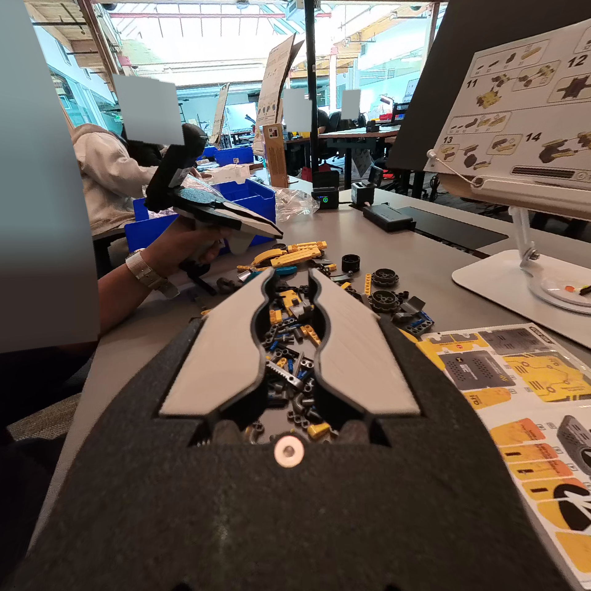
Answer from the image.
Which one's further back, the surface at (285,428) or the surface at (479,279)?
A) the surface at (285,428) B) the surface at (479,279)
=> B) the surface at (479,279)
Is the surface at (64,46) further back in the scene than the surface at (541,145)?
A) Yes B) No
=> A) Yes
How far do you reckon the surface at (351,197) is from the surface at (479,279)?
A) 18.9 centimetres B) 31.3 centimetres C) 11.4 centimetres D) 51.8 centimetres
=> D) 51.8 centimetres
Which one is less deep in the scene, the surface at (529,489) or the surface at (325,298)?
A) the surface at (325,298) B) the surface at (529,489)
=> A) the surface at (325,298)
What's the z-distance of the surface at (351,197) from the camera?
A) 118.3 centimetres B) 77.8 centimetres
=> B) 77.8 centimetres
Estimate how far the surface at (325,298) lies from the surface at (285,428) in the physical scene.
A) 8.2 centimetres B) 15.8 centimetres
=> B) 15.8 centimetres
